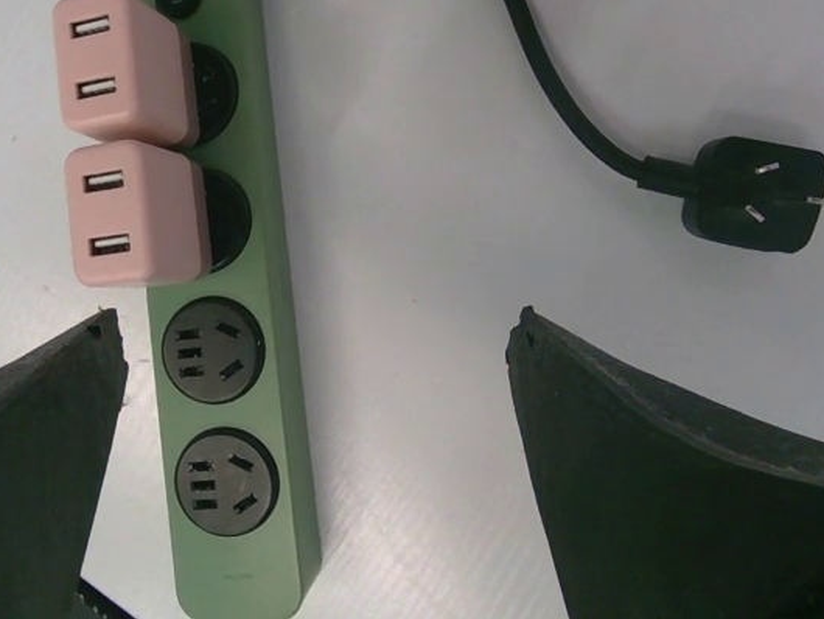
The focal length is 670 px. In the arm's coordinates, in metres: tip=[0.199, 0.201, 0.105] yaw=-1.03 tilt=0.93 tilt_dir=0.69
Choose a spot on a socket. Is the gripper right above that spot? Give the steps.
Socket: pixel (224, 476)
Where the gripper would land: (372, 299)
Offset right in the image ≈ -0.045 m
Offset up in the image ≈ -0.058 m
Image right, in the arm's axes = (cos(yaw), sin(yaw)) = (cos(-1.03), sin(-1.03)) = (0.515, -0.857)
Image up, in the arm's axes = (-sin(yaw), cos(yaw)) = (0.857, 0.515)
Move = offset right × image right + offset up × image up = -0.045 × (0.515, -0.857) + (-0.058) × (0.857, 0.515) = (-0.073, 0.009) m
New position = tip + move = (0.199, 0.201) + (-0.073, 0.009) = (0.126, 0.210) m
Distance to move = √((-0.073)² + 0.009²) = 0.074 m
Lined up (within 0.02 m)? 0.074 ≥ 0.02, so no
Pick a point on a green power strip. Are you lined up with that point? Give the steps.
Green power strip: pixel (243, 518)
Where the gripper would land: (372, 299)
Offset right in the image ≈ -0.039 m
Offset up in the image ≈ -0.072 m
Image right, in the arm's axes = (cos(yaw), sin(yaw)) = (cos(-1.03), sin(-1.03)) = (0.515, -0.857)
Image up, in the arm's axes = (-sin(yaw), cos(yaw)) = (0.857, 0.515)
Move = offset right × image right + offset up × image up = -0.039 × (0.515, -0.857) + (-0.072) × (0.857, 0.515) = (-0.082, -0.004) m
New position = tip + move = (0.199, 0.201) + (-0.082, -0.004) = (0.117, 0.197) m
Distance to move = √((-0.082)² + (-0.004)²) = 0.082 m
Lined up (within 0.02 m)? 0.082 ≥ 0.02, so no
